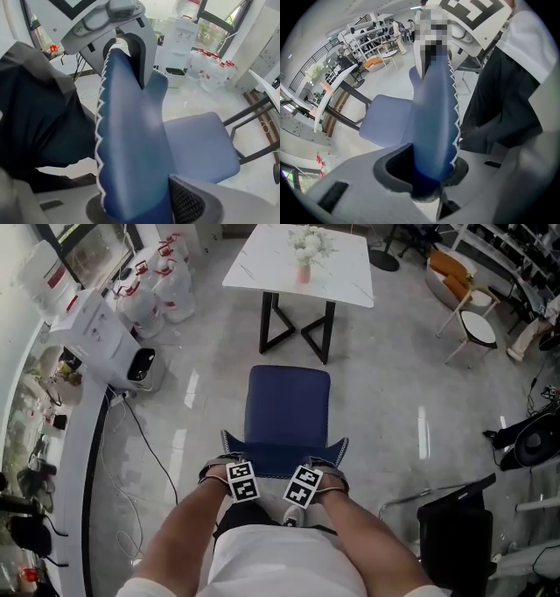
What distance separates the spot at 217,105 from the camera? A rough figure will do. Answer: About 115 cm from the camera.
Is the spot at 187,73 nearer than 80 cm to the camera or not? True or false? Answer: False
what's the real distance the spot at 181,77 to the spot at 128,67
A rough figure will do. Answer: Somewhere around 121 cm.
